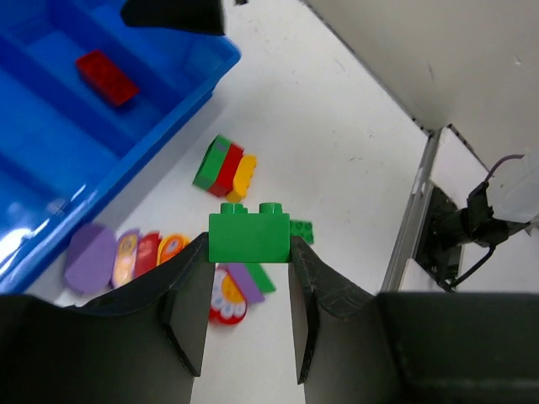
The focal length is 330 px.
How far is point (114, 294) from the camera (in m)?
0.081
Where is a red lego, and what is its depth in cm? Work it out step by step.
Pixel: (111, 83)
Endpoints: (83, 55), (127, 99)
Size in the image = √((127 − 83)² + (99 − 55)²) = 62 px
Real size ≈ 6.5 cm
Depth = focal length × real size / size in the image = 330 × 6.5 / 62 = 34.6 cm
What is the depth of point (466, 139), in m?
0.790
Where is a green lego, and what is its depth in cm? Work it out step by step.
Pixel: (246, 237)
Endpoints: (209, 233), (289, 233)
Size in the image = 289 − 209 = 80 px
Real size ≈ 3.1 cm
Depth = focal length × real size / size in the image = 330 × 3.1 / 80 = 12.8 cm
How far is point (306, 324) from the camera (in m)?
0.086
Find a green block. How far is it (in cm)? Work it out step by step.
Pixel: (216, 153)
Endpoints: (201, 188), (223, 137)
Size in the image = √((223 − 201)² + (188 − 137)²) = 56 px
Real size ≈ 6.9 cm
Depth = focal length × real size / size in the image = 330 × 6.9 / 56 = 40.7 cm
